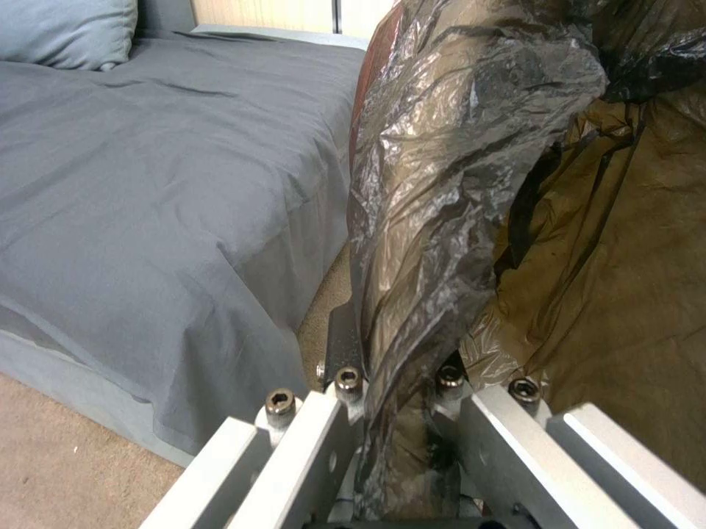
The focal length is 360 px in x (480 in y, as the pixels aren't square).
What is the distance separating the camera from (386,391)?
97 millimetres

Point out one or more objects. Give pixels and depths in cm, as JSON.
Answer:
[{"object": "black bag liner", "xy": [441, 184], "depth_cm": 9.9}]

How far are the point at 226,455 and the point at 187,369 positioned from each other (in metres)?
0.286

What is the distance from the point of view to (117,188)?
440 mm

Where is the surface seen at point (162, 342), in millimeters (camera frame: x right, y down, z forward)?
(-174, 50, 333)

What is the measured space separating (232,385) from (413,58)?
33.0 cm

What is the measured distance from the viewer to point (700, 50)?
0.121 meters

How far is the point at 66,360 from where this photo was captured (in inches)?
18.60

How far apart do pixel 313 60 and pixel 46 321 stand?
0.582 meters

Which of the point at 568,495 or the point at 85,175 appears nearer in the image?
the point at 568,495

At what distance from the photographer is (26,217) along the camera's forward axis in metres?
0.405

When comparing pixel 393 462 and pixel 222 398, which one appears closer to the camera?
pixel 393 462

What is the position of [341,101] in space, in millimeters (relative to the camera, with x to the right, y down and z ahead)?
(-15, -227, 644)

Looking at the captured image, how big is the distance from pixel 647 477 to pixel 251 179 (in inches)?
17.41

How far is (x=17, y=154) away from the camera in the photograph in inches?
19.54

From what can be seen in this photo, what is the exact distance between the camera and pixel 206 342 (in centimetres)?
35.0

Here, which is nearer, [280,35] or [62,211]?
[62,211]

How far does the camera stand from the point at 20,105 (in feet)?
2.014
